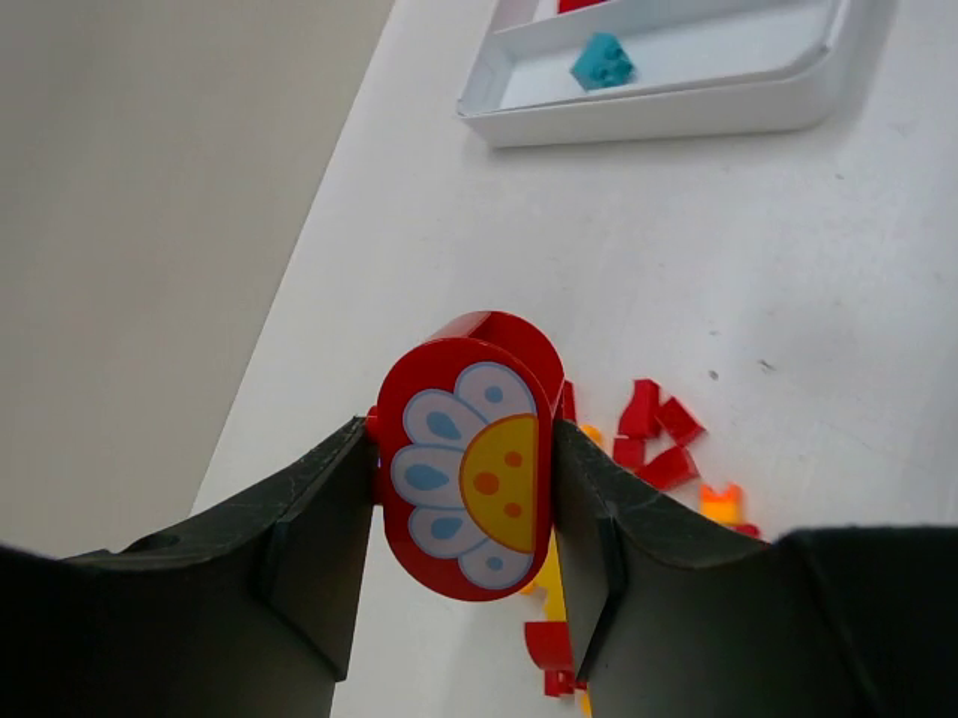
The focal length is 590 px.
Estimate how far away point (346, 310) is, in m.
0.55
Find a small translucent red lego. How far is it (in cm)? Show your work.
Pixel: (636, 422)
Edges: (638, 380), (638, 437)
Size in pixels = 437 - 380 = 57 px
Physical size ≈ 3.2 cm
Distance = focal length · physical size / size in pixels = 590 · 3.2 / 57 = 33.1 cm
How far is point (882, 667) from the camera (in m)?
0.03
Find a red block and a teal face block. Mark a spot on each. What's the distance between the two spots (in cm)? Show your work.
Red block: pixel (669, 470), depth ≈ 30.7 cm
Teal face block: pixel (603, 66), depth ≈ 38.9 cm
Difference in the image plane ≈ 25.6 cm
Depth difference = 38.9 - 30.7 = 8.2 cm
Straight-line distance = √(difference in the image plane² + depth difference²) = √(25.6² + 8.2²) = 26.9 cm
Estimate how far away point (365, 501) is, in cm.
13.2
